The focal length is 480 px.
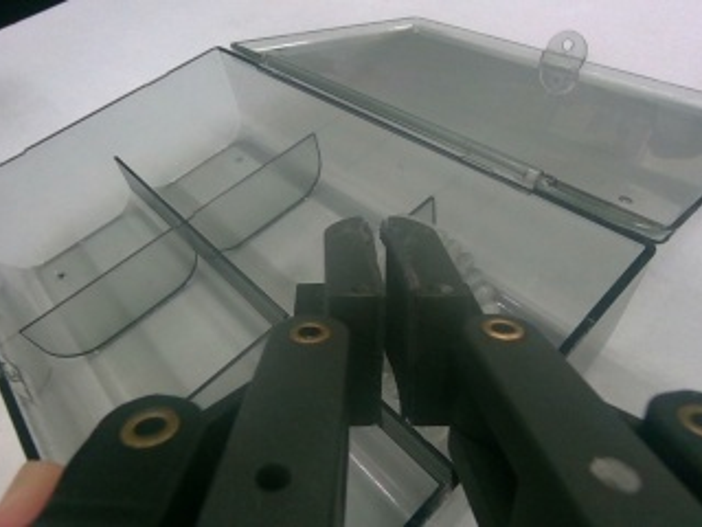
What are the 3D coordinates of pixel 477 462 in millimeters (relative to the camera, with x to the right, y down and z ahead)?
(19, 29, 70)

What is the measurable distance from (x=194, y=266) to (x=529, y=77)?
17.6 centimetres

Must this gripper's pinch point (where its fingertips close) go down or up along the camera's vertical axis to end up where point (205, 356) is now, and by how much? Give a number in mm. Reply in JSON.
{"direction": "down", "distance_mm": 22}

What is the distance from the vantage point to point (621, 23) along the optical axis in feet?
0.81

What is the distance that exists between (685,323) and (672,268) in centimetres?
2.0

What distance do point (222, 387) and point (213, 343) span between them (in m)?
0.02

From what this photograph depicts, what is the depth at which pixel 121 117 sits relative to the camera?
184 mm

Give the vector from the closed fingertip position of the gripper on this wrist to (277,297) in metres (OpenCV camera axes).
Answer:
(-0.032, 0.003, 0.051)

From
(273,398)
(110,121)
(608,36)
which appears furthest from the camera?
(608,36)

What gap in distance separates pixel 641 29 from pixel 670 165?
10.5 centimetres

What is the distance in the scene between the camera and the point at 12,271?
0.595 ft

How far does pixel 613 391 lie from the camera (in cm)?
12.8

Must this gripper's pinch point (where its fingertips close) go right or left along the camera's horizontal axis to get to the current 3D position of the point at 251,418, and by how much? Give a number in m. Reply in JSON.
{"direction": "left", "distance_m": 0.018}

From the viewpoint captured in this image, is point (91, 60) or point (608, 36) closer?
point (608, 36)

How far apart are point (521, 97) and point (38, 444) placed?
218 millimetres

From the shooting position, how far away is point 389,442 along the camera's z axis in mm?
123

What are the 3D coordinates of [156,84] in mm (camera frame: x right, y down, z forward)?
(-77, -71, 187)

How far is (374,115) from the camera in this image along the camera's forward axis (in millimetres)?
149

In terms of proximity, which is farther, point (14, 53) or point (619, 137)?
point (14, 53)

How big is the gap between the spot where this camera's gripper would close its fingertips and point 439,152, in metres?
0.05

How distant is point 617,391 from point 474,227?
0.07 meters

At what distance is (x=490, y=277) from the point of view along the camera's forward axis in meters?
0.15

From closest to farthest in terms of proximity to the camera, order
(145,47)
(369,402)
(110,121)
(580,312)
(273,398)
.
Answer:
(273,398)
(369,402)
(580,312)
(110,121)
(145,47)

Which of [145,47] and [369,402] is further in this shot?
[145,47]

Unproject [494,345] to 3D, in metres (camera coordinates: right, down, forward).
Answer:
(0.021, 0.012, 0.070)

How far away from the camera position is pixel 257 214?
0.18m

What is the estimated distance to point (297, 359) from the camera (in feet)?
0.22
